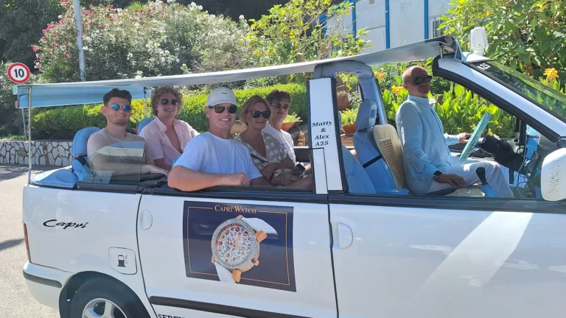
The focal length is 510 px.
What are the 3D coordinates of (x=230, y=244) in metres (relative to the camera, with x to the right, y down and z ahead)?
(-0.28, 0.45, 2.68)

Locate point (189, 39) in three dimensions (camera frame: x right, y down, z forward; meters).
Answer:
(-3.50, -4.50, 19.06)

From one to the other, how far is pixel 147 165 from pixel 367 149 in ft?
5.10

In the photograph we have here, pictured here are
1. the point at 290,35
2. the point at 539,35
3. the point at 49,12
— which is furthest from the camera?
the point at 49,12

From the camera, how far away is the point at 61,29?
17188 mm

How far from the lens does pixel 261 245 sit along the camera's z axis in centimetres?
260

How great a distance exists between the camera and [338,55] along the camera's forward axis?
11.3 m

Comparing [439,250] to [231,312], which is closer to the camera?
[439,250]

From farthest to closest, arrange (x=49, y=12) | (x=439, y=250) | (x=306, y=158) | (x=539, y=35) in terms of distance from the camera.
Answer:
1. (x=49, y=12)
2. (x=539, y=35)
3. (x=306, y=158)
4. (x=439, y=250)

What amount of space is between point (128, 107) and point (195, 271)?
1931mm

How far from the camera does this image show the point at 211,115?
3326 millimetres

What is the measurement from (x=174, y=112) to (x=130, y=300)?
223cm

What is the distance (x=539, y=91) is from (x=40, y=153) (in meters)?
13.2

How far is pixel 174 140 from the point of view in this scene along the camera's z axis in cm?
481

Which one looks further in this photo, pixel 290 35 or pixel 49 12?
pixel 49 12

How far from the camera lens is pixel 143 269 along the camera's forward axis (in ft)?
9.69

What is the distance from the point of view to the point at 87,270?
10.4 ft

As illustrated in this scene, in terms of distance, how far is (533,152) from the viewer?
10.6 ft

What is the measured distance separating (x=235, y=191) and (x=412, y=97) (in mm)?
1951

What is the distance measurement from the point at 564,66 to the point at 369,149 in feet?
17.6

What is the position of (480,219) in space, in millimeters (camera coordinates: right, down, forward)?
(851, 262, 2182)

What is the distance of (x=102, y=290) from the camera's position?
3143 mm

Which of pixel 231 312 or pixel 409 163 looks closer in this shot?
pixel 231 312
